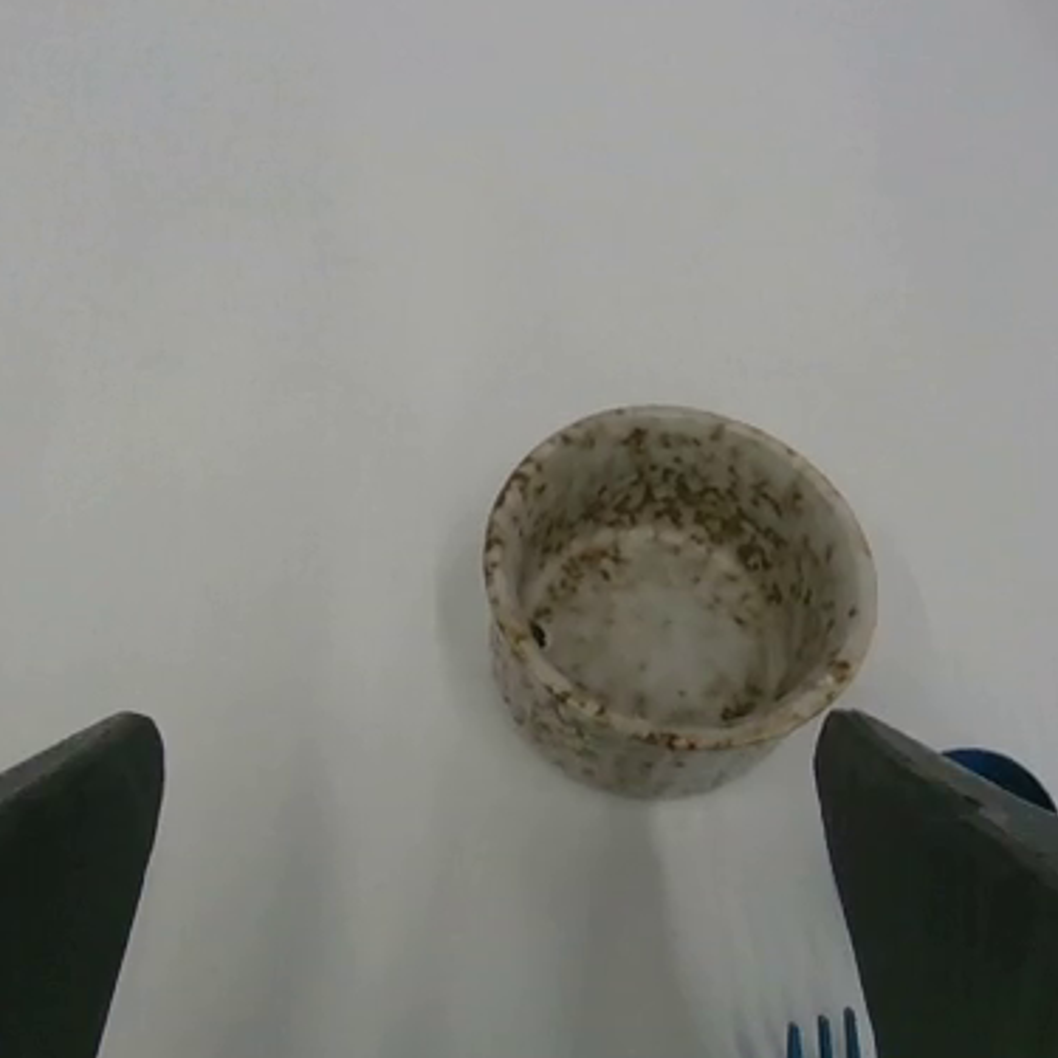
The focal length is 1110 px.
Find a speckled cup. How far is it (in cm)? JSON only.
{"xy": [675, 565], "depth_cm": 24.2}
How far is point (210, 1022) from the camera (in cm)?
19.1
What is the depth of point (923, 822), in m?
0.115
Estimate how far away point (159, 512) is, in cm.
24.1
